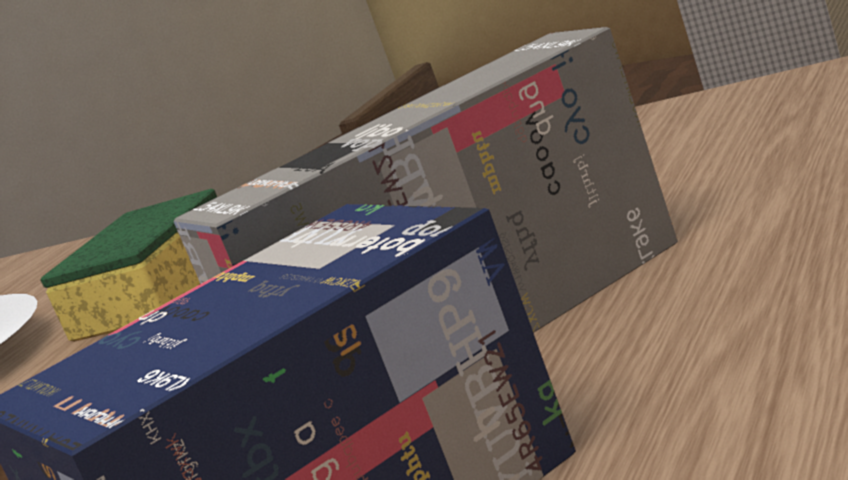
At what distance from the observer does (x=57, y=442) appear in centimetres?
30.7

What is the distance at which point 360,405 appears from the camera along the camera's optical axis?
13.43 inches

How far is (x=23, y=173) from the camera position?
155.76 inches

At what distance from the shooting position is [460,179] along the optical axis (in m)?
0.458

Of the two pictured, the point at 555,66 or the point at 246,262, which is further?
the point at 555,66

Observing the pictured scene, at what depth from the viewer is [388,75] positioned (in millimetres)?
4928

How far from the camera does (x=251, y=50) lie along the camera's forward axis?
14.825 feet

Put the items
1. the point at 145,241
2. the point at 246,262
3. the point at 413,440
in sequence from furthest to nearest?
the point at 145,241 > the point at 246,262 > the point at 413,440

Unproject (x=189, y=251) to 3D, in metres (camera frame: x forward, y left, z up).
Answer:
(0.443, 0.077, -0.004)

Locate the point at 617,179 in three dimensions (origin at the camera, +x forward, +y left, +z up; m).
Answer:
(0.494, -0.071, 0.022)

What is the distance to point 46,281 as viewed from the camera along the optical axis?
2.198 feet

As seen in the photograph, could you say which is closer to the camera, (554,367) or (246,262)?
(246,262)

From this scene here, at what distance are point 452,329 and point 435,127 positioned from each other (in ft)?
0.369

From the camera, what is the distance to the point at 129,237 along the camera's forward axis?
68.7cm

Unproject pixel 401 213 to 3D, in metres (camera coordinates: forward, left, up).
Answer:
(0.387, 0.006, 0.008)

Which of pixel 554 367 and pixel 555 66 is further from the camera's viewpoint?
pixel 555 66

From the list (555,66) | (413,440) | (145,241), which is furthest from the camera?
(145,241)

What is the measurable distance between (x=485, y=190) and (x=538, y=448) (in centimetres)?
11.6

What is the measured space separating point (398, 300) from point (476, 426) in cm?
4.3

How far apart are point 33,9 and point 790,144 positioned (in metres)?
3.715

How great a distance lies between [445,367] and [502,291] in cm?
2.7

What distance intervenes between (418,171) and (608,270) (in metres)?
0.090

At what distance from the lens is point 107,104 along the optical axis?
4.149 m
